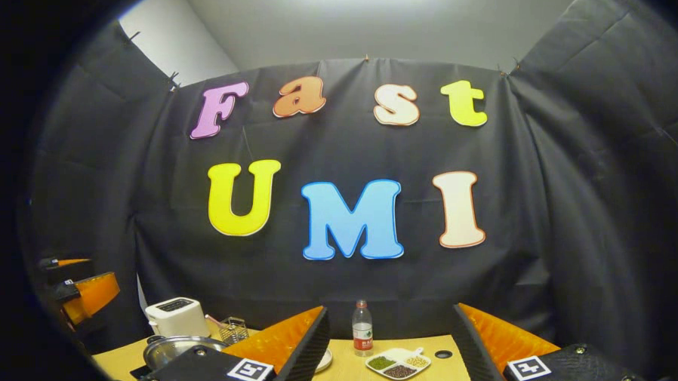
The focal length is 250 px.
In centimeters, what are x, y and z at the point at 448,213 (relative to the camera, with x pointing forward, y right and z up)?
(77.4, 37.5, -8.6)

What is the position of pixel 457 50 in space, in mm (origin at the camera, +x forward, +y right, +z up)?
(1880, 1104, 1693)

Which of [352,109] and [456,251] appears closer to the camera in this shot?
[456,251]

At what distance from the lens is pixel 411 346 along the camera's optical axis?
23.48 inches

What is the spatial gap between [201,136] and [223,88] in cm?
32.9

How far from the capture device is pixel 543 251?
1.910 feet

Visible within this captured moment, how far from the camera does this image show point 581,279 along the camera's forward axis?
0.381m

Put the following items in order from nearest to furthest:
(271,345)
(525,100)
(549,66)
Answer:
1. (271,345)
2. (549,66)
3. (525,100)

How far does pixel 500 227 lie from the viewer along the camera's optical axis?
0.712 meters

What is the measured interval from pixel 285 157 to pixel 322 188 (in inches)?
7.97

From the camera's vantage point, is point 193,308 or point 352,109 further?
point 352,109

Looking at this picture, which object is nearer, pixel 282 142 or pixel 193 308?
pixel 193 308

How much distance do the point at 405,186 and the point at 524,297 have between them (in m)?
0.637

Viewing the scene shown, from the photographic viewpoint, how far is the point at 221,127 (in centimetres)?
98.0

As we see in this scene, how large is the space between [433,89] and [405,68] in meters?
0.208

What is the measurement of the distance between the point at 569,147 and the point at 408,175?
626 millimetres

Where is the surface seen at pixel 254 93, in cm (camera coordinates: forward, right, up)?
(104.1, -43.1, 53.2)

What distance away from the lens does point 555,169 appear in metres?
0.601

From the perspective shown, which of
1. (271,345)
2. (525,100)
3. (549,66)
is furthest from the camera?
(525,100)

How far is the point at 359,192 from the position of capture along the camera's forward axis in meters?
0.857

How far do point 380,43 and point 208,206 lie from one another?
2.283 metres

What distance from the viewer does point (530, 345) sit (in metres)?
0.060

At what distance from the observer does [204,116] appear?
39.49 inches
